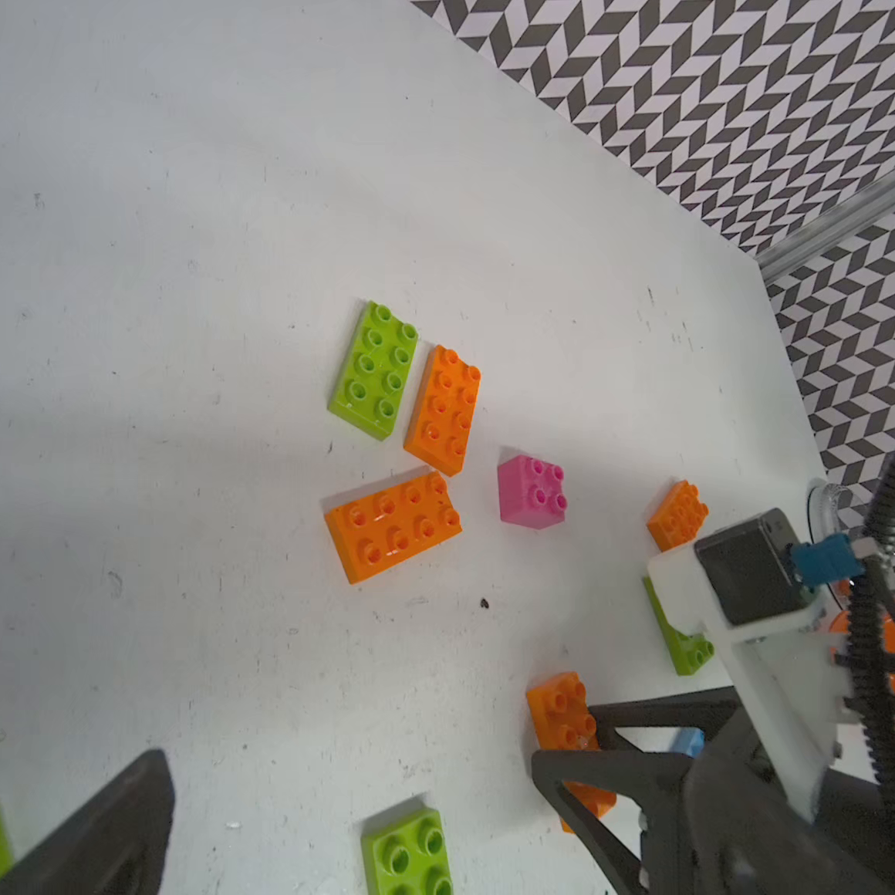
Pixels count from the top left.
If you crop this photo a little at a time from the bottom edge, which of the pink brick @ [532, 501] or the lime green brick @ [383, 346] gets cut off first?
the pink brick
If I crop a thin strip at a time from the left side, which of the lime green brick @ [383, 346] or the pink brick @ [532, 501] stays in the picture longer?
the pink brick
